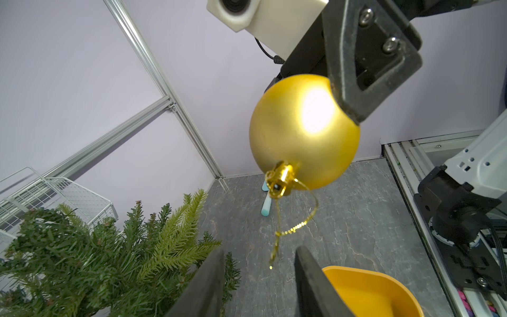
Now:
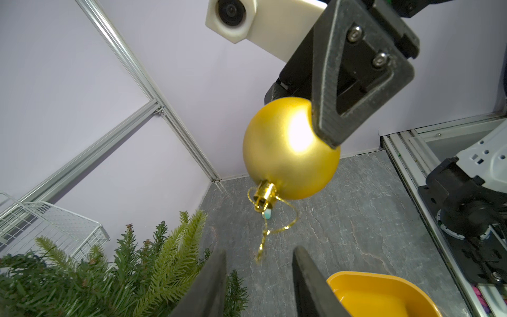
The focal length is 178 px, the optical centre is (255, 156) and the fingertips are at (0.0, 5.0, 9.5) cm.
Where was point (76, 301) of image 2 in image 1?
[91, 255]
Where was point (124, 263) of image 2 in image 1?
[132, 233]
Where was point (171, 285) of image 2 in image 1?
[172, 255]
